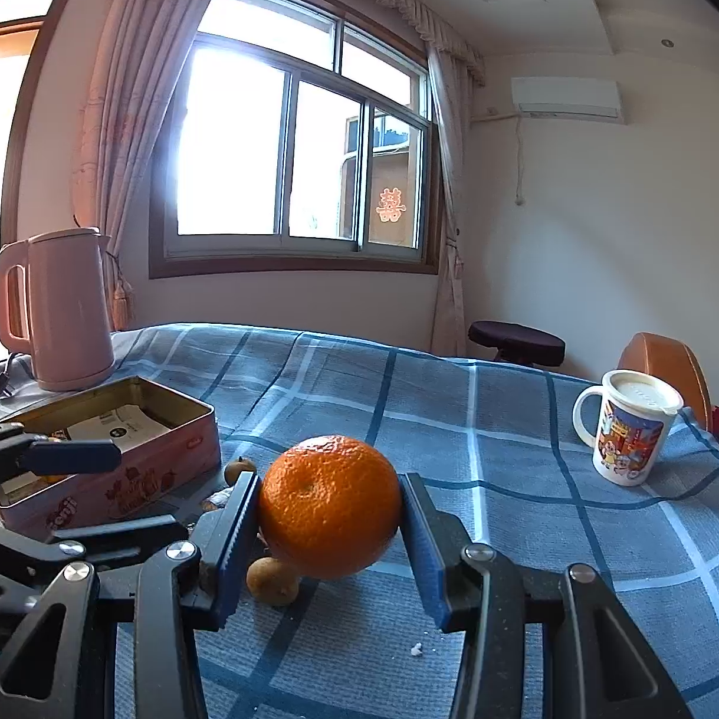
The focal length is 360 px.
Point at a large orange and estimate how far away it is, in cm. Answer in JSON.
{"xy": [330, 496], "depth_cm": 9.7}
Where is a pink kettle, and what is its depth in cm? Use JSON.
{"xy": [65, 323], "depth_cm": 40.4}
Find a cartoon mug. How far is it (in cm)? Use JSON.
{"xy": [625, 410], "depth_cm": 24.9}
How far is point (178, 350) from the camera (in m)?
0.492
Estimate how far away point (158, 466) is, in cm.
24.4
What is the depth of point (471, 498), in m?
0.260
